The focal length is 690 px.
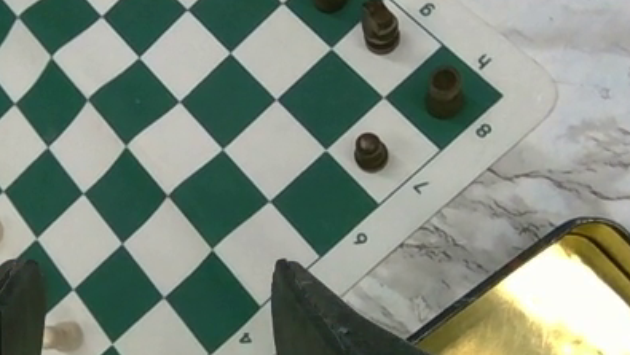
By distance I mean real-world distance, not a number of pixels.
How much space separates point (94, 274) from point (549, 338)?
0.216 metres

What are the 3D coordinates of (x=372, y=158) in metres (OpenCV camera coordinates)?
(0.025, -0.009, 0.330)

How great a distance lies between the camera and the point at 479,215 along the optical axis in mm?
330

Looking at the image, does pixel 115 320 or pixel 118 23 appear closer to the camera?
pixel 115 320

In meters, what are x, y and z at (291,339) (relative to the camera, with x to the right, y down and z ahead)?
(-0.004, 0.028, 0.122)

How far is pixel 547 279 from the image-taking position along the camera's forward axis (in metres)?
0.316

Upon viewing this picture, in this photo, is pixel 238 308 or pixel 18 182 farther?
pixel 18 182

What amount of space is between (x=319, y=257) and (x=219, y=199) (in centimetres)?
5.8

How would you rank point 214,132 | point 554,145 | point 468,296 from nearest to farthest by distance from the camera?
point 468,296 < point 554,145 < point 214,132

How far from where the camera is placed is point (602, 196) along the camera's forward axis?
323 millimetres

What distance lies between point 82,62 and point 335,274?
184mm

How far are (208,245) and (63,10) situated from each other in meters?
0.167

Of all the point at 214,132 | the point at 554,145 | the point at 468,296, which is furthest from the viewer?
the point at 214,132

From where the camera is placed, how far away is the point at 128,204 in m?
0.357

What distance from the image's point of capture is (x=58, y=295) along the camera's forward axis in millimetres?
353

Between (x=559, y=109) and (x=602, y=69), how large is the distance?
2.5 cm

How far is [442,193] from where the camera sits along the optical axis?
1.092ft

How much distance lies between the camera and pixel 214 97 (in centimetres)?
36.1

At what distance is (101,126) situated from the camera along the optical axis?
0.367m

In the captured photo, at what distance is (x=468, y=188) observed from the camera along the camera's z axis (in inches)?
13.11

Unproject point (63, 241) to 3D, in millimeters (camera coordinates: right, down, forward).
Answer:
(-137, 35, 360)

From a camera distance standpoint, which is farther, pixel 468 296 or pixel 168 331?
pixel 168 331

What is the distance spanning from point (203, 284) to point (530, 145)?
0.539ft
